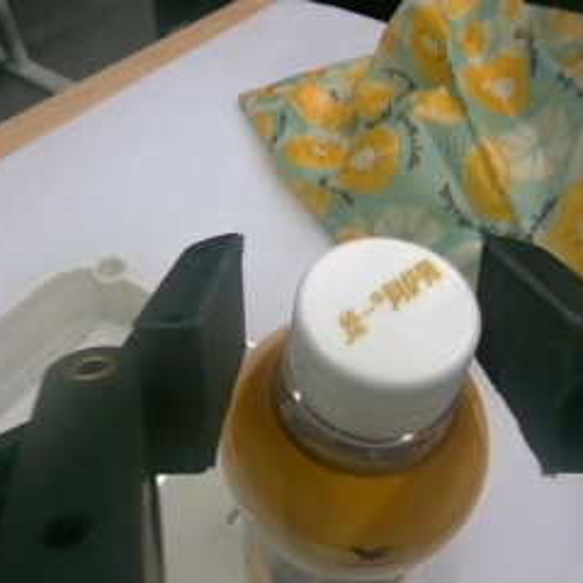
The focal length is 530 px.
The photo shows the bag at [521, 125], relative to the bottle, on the right.
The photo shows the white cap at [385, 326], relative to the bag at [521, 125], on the left.
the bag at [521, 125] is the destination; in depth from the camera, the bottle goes farther
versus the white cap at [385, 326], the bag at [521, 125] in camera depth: farther
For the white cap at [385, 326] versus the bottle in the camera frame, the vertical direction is up.
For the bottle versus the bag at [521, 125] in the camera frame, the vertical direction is down.
